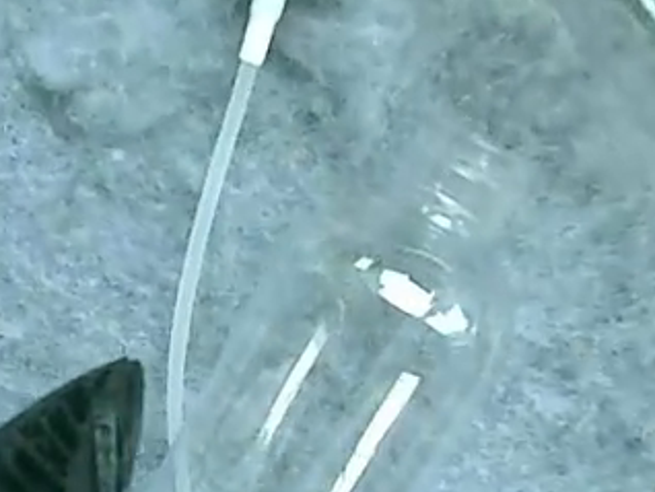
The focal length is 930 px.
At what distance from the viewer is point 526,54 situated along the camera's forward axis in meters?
0.165

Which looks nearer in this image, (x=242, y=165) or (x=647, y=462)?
(x=242, y=165)

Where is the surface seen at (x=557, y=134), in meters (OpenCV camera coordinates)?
(0.040, -0.020, 0.169)

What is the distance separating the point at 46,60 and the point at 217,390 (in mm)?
70

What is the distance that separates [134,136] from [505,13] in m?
0.068

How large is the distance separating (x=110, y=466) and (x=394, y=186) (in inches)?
3.19

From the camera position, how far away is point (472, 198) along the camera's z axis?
171 mm

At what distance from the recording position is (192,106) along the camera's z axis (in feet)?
0.533

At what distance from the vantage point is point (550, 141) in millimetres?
169

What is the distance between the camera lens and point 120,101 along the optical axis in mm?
161

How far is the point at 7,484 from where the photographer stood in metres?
0.097

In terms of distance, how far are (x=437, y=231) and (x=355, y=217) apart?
1.5cm

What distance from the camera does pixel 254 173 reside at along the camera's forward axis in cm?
16.7

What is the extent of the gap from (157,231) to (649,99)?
0.090 m

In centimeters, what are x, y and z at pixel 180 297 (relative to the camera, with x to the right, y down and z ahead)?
(-2.8, 1.0, 17.3)

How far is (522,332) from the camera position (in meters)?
0.179

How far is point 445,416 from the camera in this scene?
184mm

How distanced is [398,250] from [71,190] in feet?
0.201

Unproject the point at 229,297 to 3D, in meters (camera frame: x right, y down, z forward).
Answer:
(-0.018, 0.010, 0.174)
